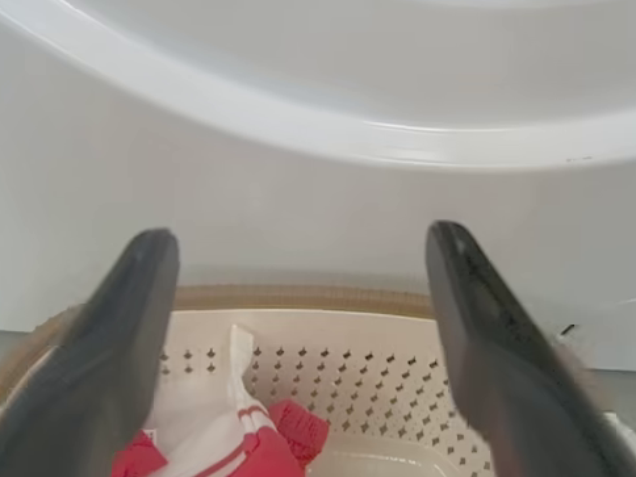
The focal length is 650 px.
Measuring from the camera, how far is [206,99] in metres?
0.26

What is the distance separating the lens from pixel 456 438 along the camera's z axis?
0.40m

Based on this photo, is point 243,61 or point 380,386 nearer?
point 243,61

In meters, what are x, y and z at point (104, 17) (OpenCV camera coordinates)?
(-0.081, -0.083, 0.234)

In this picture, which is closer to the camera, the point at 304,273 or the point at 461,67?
the point at 461,67

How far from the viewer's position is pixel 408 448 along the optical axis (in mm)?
432

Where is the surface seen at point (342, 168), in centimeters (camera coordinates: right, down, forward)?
(1.0, -3.1, 28.7)

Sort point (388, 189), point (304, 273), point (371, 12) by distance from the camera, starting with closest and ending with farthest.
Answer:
point (371, 12), point (388, 189), point (304, 273)

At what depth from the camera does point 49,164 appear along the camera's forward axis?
285mm

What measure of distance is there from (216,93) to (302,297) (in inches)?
5.18

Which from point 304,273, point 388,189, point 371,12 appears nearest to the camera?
point 371,12

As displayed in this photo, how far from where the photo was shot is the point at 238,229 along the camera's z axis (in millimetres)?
331

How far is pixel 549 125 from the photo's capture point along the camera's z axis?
28.0 centimetres

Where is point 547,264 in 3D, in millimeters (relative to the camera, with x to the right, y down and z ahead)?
(124, 14, 361)

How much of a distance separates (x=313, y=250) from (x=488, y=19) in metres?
0.16

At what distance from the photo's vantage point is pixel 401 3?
232mm

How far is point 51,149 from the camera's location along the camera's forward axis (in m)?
0.28

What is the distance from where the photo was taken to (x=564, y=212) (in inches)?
12.47

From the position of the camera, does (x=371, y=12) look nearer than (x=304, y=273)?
Yes

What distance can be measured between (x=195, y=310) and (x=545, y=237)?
183mm

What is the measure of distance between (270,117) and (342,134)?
0.107 feet

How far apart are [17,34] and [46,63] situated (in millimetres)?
15

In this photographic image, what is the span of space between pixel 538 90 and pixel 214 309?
19.3 centimetres
